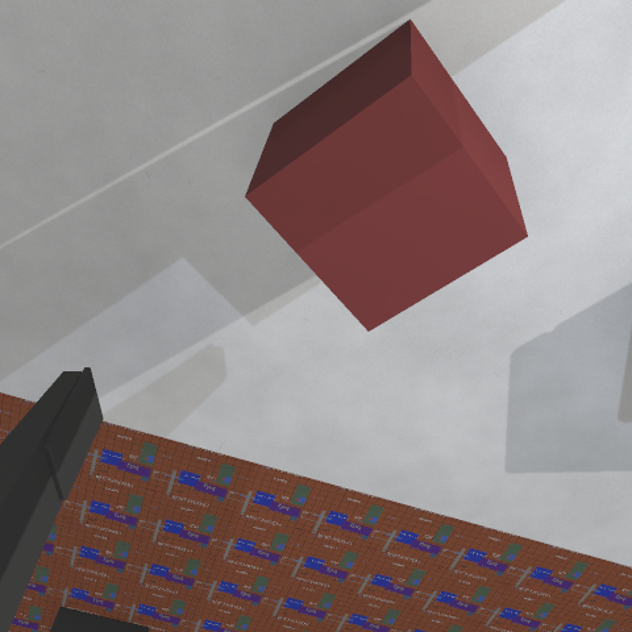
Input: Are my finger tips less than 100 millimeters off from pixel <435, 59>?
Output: no
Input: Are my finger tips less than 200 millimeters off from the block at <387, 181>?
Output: yes
